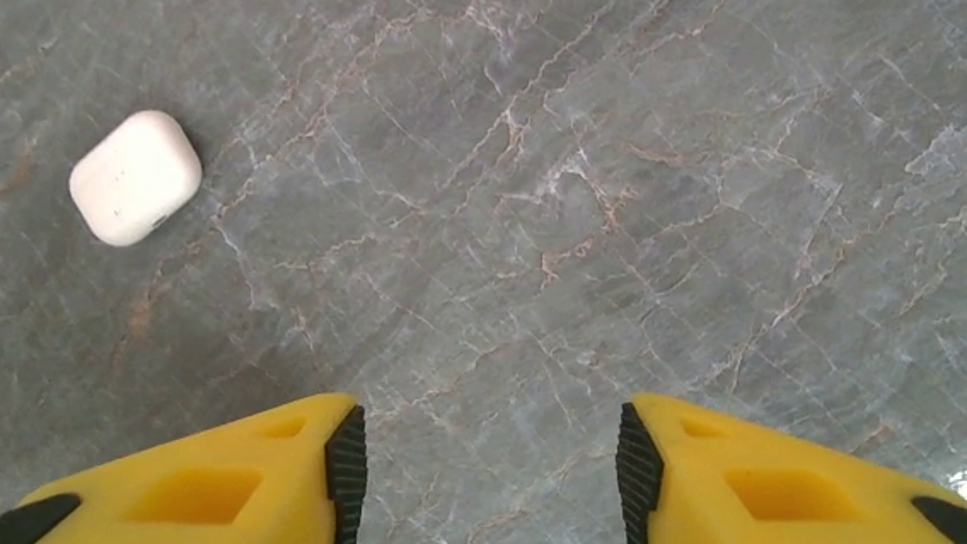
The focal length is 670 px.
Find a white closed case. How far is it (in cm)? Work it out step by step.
Pixel: (135, 174)
Edge pixels: (84, 220), (187, 135)
Size in the image = sqrt((187 - 84)^2 + (220 - 135)^2) = 134 px
Actual size ≈ 6.1 cm
Distance = focal length * actual size / size in the image = 670 * 6.1 / 134 = 30.5 cm
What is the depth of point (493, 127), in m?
0.261
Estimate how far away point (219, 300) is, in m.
0.294
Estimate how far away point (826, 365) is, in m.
0.228
